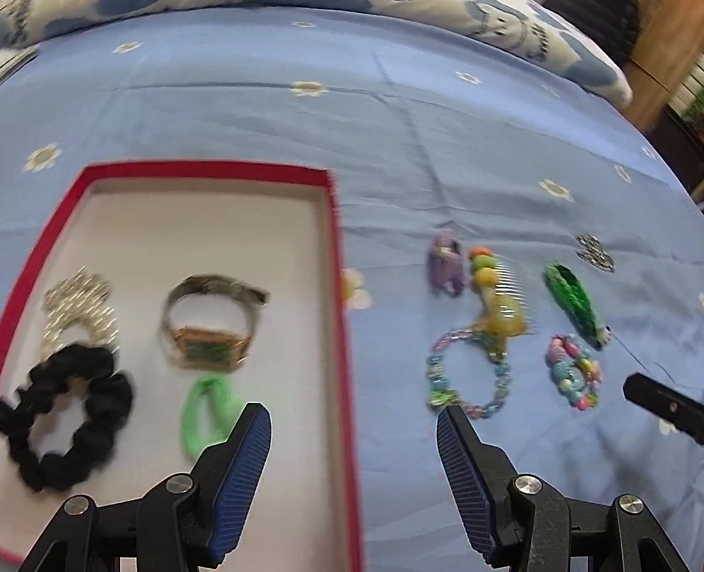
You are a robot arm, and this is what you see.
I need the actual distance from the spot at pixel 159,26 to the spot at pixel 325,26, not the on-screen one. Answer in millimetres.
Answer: ~324 mm
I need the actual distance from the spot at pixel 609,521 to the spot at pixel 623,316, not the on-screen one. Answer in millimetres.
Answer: ~333 mm
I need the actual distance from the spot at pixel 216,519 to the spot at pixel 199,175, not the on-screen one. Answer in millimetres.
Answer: ~271 mm
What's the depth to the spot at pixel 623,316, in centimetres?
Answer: That's 30.7 cm.
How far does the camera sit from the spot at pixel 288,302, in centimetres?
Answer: The spot at pixel 288,302 sits about 23.3 cm away.
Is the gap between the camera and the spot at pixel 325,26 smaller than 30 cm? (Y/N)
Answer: N
